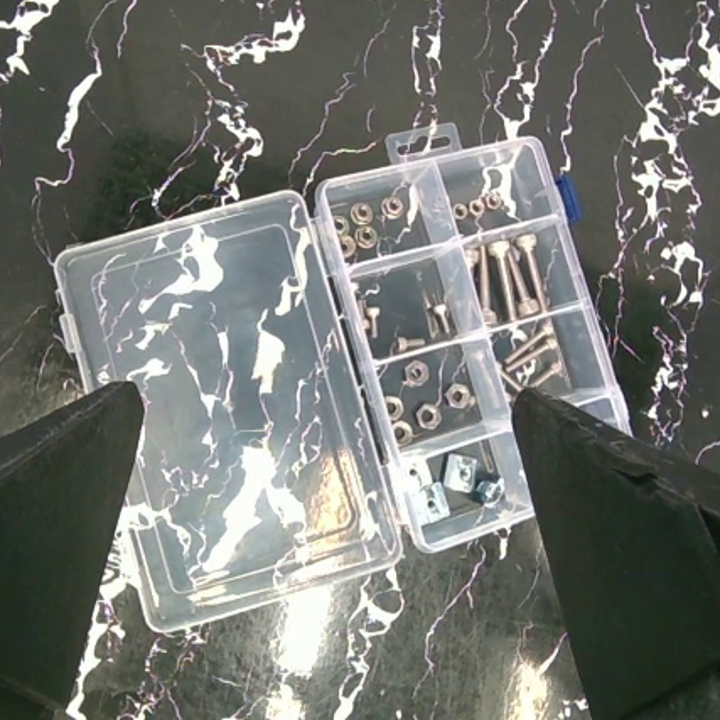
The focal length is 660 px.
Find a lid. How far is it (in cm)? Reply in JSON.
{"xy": [257, 488], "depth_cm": 35.4}
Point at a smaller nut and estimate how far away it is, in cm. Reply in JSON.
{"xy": [361, 213], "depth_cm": 38.1}
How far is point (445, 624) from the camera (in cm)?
36.5
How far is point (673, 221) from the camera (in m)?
0.422
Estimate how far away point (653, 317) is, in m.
0.411
